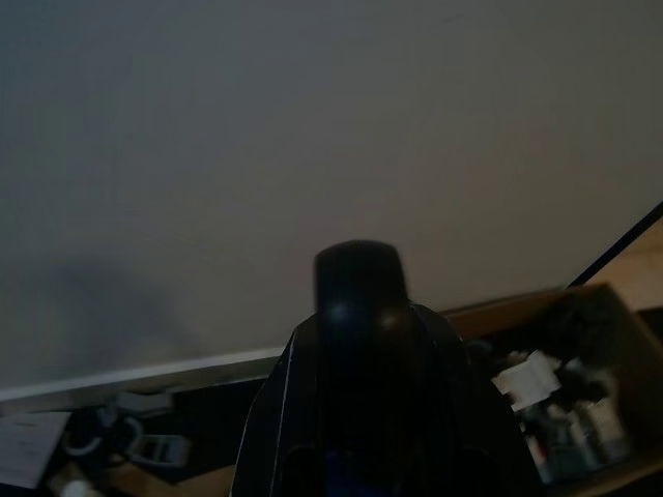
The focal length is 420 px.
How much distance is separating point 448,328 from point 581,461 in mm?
734

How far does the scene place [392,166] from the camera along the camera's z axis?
0.393 meters

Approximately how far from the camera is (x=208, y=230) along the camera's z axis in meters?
0.413

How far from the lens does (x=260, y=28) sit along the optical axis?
0.265 metres

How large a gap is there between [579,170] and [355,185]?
260mm

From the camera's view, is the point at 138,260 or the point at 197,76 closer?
the point at 197,76

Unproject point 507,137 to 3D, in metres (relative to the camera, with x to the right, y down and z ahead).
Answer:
(0.166, -0.101, 0.394)

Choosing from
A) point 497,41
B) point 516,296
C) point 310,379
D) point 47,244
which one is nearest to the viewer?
point 310,379

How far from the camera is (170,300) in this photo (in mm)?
499

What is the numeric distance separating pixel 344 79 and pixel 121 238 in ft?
0.840

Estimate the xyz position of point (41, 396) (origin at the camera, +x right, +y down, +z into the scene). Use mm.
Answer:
(-426, 224, 609)

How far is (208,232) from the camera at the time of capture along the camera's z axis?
41.5cm

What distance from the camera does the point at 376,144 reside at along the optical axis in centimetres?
36.7

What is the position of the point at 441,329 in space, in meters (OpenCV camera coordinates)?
(0.022, 0.017, 0.085)

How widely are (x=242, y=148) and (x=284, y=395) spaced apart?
297 millimetres

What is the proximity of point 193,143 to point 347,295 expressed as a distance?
0.291 metres

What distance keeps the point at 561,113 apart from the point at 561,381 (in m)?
0.463

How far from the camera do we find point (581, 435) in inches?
25.75

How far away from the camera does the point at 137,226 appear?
0.388 metres

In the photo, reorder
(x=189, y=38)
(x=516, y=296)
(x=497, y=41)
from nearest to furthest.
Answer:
(x=189, y=38)
(x=497, y=41)
(x=516, y=296)

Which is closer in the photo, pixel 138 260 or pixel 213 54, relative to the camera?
pixel 213 54

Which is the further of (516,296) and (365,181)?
(516,296)

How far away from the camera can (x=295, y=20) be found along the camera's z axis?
0.870 ft
